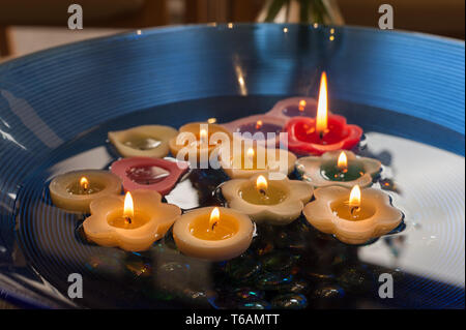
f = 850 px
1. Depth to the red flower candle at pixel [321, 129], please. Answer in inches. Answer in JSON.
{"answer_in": 22.9}
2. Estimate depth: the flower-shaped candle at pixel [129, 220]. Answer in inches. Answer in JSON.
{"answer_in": 18.7}
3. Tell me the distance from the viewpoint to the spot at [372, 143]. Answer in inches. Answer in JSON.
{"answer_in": 22.9}
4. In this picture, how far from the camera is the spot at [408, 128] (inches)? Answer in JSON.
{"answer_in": 23.8}
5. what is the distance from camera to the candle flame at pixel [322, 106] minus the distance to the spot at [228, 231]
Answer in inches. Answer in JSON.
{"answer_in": 4.1}
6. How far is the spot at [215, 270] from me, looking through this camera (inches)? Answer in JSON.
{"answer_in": 17.6}
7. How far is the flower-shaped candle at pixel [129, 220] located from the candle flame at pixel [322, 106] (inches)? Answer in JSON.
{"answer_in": 6.7}
